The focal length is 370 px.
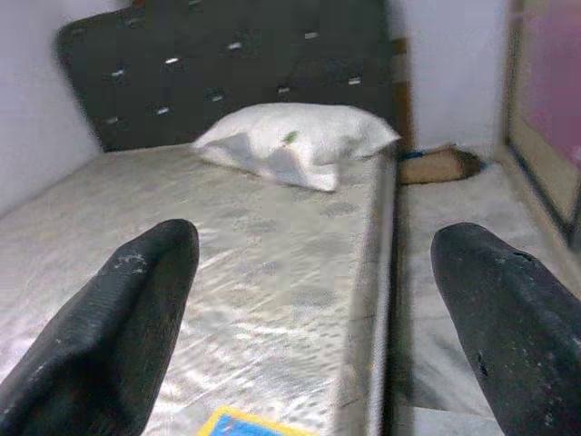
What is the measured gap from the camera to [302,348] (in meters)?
0.569

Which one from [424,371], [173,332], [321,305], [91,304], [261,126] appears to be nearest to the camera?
[91,304]

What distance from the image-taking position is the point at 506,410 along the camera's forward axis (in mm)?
71

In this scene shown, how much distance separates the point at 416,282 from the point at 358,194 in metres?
0.407

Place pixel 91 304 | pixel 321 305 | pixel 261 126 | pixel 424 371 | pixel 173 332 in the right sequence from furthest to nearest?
pixel 261 126, pixel 424 371, pixel 321 305, pixel 173 332, pixel 91 304

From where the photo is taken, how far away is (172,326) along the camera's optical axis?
3.34 inches

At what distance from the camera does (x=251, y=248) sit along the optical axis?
82.6 cm

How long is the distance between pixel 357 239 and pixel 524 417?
28.49 inches

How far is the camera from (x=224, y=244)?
857mm

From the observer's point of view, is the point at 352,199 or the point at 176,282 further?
the point at 352,199

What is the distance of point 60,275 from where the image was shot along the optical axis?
0.876 metres

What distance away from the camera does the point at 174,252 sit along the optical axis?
0.084 meters

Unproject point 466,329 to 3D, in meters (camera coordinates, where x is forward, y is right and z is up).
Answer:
(0.085, 0.040, -0.027)

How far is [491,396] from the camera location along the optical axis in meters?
0.076

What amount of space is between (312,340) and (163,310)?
534 millimetres

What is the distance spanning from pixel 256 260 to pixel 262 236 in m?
0.087

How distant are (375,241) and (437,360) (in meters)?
0.363

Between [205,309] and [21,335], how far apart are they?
37.1cm

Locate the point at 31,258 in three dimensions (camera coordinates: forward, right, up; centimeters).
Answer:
(98.0, -69.1, -11.7)

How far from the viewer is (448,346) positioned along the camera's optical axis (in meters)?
0.938

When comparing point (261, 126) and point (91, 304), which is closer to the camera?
point (91, 304)

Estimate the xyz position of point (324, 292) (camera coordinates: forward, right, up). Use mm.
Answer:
(663, 59, -140)

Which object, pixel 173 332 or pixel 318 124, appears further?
pixel 318 124
